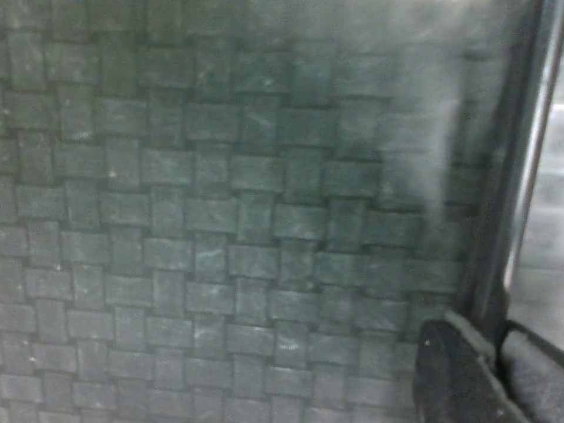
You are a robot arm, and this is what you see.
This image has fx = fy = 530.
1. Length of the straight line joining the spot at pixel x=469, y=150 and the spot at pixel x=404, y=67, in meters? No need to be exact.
0.02 metres
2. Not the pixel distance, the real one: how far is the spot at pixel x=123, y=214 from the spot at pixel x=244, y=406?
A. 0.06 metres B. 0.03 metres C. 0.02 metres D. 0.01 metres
A
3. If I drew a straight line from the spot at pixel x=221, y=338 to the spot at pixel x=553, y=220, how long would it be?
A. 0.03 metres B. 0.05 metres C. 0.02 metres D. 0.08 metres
D
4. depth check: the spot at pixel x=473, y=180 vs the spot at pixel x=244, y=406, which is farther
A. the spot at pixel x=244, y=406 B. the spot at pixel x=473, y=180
A
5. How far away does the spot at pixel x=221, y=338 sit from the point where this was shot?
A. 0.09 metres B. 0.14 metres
B
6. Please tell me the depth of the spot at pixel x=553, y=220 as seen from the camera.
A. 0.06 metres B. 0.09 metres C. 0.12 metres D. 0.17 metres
C
